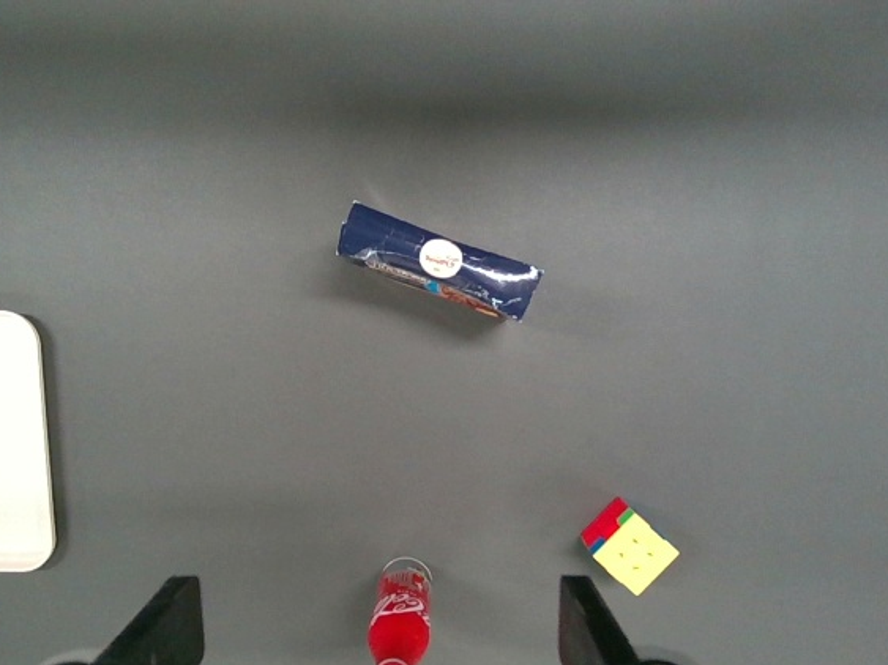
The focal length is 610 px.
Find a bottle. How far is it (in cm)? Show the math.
Pixel: (399, 623)
Endpoints: (369, 632), (429, 634)
Span in pixels = √((429 - 369)² + (634 - 632)²) = 60 px
Physical span ≈ 4.9 cm
Depth = focal length · physical span / span in pixels = 610 · 4.9 / 60 = 49.8 cm
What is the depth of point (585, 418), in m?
0.595
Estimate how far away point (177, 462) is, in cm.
61.1
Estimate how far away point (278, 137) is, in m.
0.578
